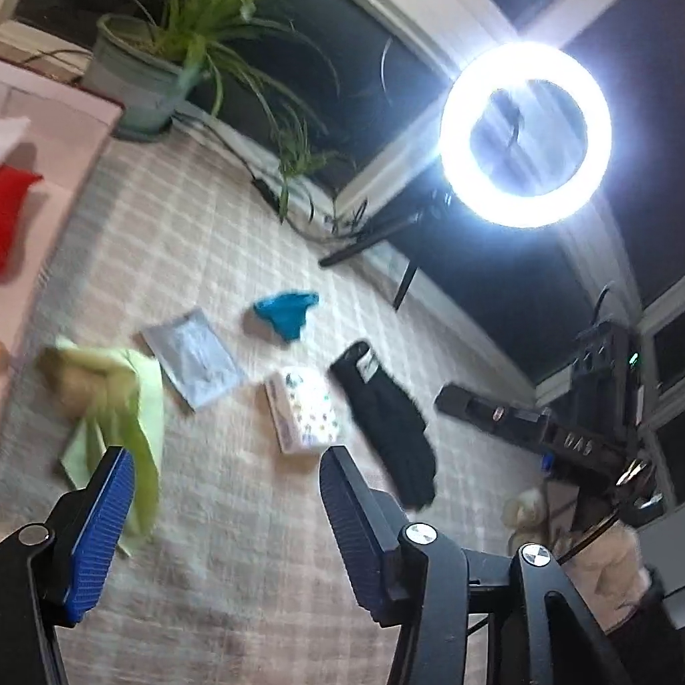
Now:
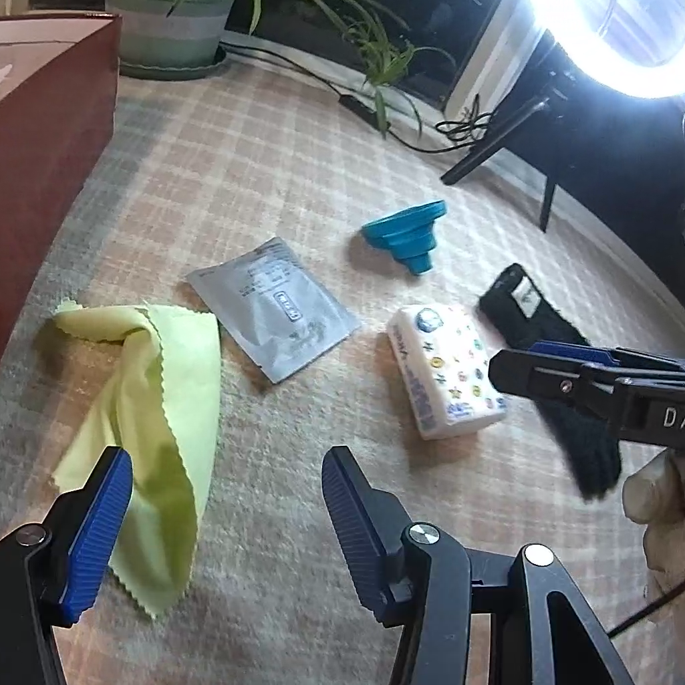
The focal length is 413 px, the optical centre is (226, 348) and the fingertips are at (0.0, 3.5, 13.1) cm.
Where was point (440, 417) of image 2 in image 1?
[296, 442]
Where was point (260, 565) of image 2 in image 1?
[188, 523]
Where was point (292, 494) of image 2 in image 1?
[205, 481]
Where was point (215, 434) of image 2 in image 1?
[162, 441]
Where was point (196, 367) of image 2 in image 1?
[154, 397]
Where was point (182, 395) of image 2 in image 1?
[149, 415]
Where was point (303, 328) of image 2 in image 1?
[212, 375]
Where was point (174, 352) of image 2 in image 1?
[145, 387]
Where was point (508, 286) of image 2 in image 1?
[354, 357]
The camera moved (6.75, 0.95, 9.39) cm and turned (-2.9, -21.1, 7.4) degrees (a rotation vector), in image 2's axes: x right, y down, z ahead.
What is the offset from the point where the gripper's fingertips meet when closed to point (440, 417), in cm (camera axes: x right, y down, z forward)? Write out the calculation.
Same point in image 1: (296, 442)
Lens distortion: too large to triangulate
Depth ≈ 18.1 cm
Right of the camera ≈ 10.5 cm
Down from the camera ≈ 3.4 cm
Offset = (right, down, depth) - fingertips = (10.5, 3.4, 18.1) - (0.0, 3.5, 13.1) = (10.5, -0.1, 5.0) cm
Between the fingers? no
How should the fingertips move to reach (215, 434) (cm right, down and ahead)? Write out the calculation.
Same point in image 1: (162, 441)
Lens distortion: small
Corrected for the turn = (162, 441) rotated by (2.9, 21.1, -7.4) degrees = (327, 418)
Parallax in x = 327 - 215 = 112 px
Pixels from centre = 327 - 226 = 101 px
Depth = (focal length × move right - pixels from centre × move ahead) / parallax = (413 × 6.75 - 101 × 9.39) / 112 = (2787.75 - 948.39) / 112 = 1839.36 / 112 = 16.4 cm
Right of the camera = (x - centre x) × depth / focal length = (215 - 226) × 16.4 / 413 = -0.4 cm
Down from the camera = (y - centre y) × depth / focal length = (434 - 348) × 16.4 / 413 = 3.4 cm
Offset = (right, down, depth) - fingertips = (-0.4, 3.4, 16.4) - (0.0, 3.5, 13.1) = (-0.4, -0.1, 3.3) cm
Between the fingers? no
